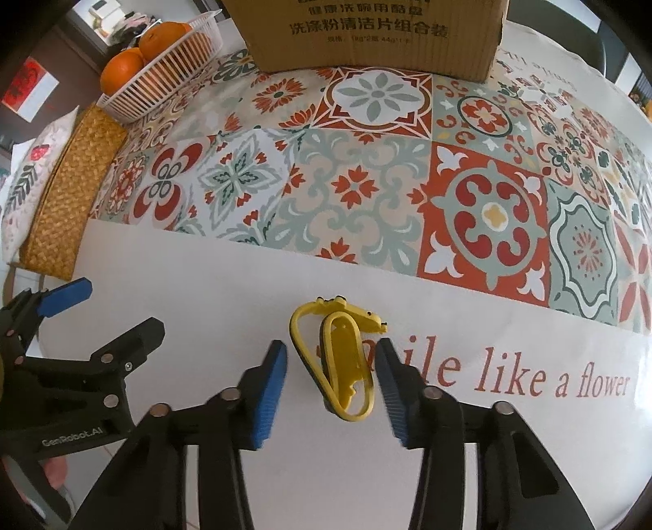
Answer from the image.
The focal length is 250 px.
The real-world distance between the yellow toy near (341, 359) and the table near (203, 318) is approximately 10 centimetres.
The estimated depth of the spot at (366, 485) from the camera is 11 centimetres.
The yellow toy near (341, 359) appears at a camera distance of 11 centimetres.
